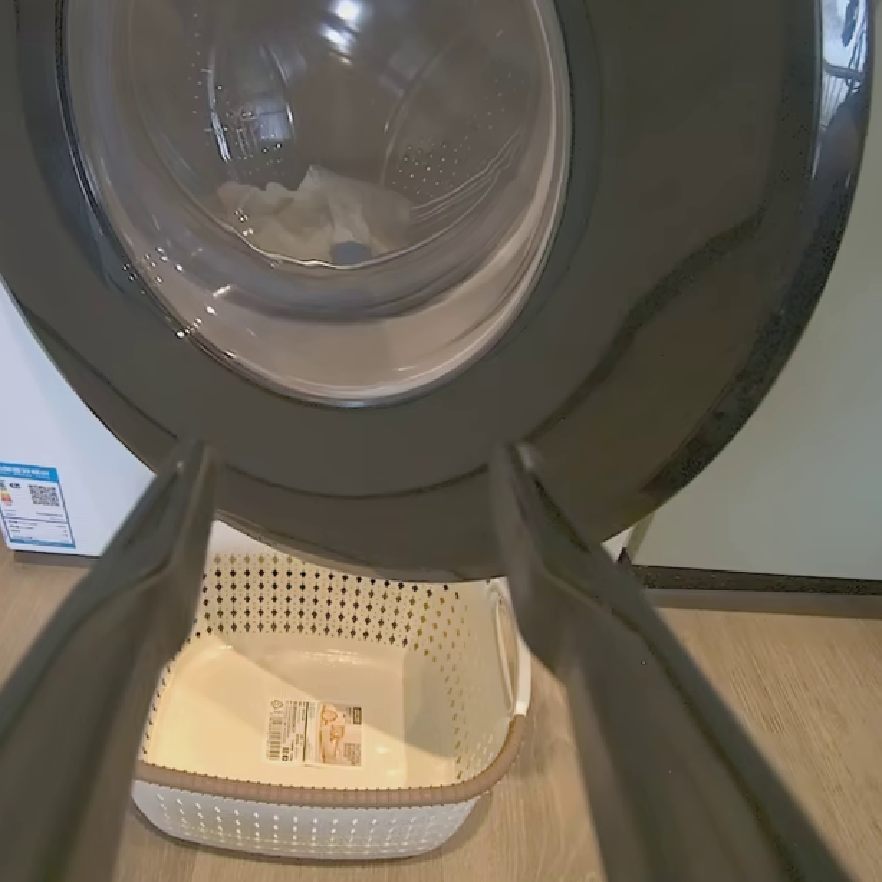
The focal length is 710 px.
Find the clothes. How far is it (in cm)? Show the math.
Pixel: (319, 219)
Opposite edges: (221, 204), (406, 227)
Size in pixels = √((406 - 221)² + (227 - 204)²) = 186 px
Physical size ≈ 13.1 cm
Depth = focal length · physical size / size in pixels = 710 · 13.1 / 186 = 50.0 cm
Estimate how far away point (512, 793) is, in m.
0.563
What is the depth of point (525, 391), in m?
0.318
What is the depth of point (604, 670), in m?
0.067
